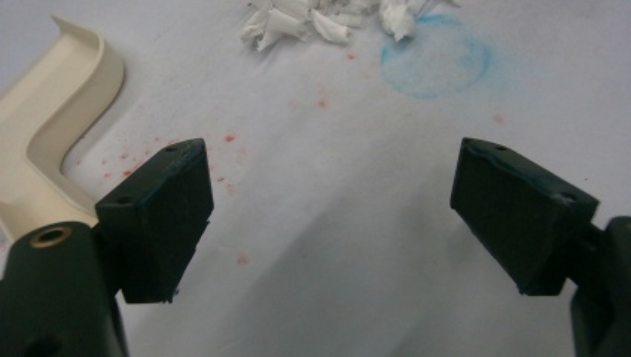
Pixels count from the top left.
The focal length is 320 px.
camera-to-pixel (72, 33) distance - 214mm
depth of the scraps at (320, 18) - 166mm
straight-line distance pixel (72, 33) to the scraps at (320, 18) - 173mm
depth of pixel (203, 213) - 99mm
